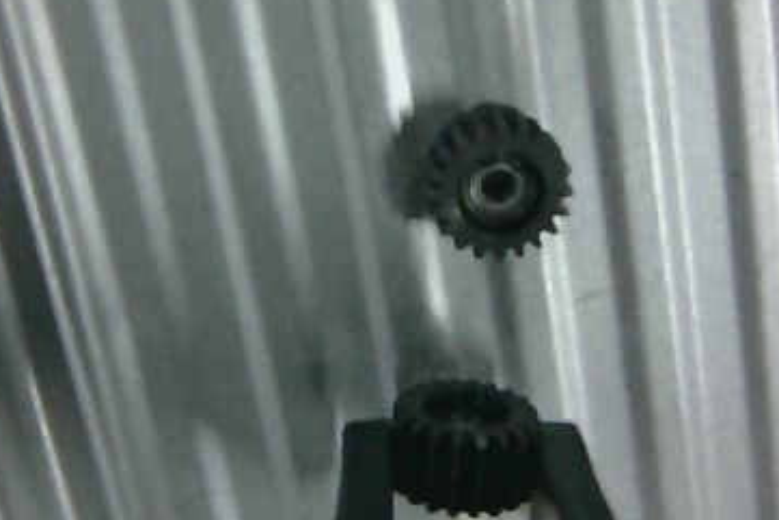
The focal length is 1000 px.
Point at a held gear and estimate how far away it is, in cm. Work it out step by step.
Pixel: (471, 441)
Edges: (390, 452), (543, 444)
Size in pixels = √((543 − 390)² + (452 − 444)²) = 153 px
True size ≈ 2.2 cm
Distance from the camera = focal length × true size ÷ size in pixels = 1000 × 2.2 ÷ 153 = 14.4 cm
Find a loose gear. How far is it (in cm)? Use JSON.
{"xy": [493, 178], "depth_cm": 15.1}
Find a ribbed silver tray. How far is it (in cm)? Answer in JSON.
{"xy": [80, 39], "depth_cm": 15.0}
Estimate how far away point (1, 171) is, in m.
0.15
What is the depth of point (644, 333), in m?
0.17
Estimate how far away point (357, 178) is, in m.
0.16
